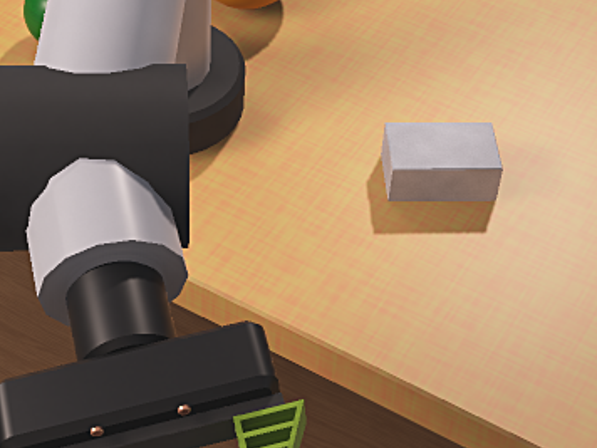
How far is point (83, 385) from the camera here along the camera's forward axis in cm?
58.1

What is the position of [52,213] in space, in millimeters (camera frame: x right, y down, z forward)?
(-101, -4, 619)

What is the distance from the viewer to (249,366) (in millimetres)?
582

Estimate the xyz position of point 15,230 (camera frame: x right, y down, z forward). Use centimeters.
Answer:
(-12.0, 0.3, 64.0)

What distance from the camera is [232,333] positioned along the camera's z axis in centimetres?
59.0

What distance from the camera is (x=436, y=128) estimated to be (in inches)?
36.44

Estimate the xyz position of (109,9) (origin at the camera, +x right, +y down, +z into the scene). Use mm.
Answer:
(-83, -95, 662)

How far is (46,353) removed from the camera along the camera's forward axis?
6.127ft

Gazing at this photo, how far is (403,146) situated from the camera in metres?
0.913

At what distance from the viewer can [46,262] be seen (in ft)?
2.010

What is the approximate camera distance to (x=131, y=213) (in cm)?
61.4

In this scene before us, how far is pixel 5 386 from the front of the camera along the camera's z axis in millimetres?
582
